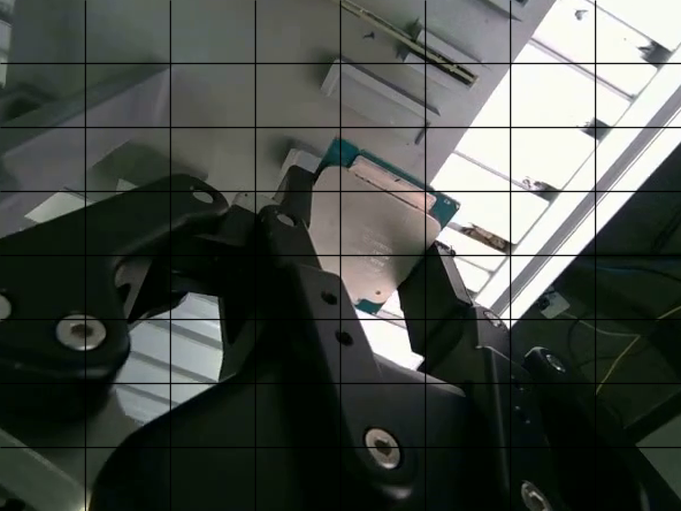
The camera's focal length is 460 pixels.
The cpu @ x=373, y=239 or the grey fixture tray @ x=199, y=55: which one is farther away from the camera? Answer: The grey fixture tray
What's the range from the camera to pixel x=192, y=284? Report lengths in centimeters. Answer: Approx. 10.5cm
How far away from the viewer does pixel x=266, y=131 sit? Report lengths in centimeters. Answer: Approx. 23.4cm
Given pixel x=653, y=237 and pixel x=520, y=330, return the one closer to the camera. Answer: Pixel x=653, y=237
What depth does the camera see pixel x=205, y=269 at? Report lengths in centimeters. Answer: Approx. 10.5cm
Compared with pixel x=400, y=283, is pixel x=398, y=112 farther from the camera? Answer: Yes
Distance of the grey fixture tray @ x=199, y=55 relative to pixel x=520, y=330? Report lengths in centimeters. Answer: Approx. 134.2cm
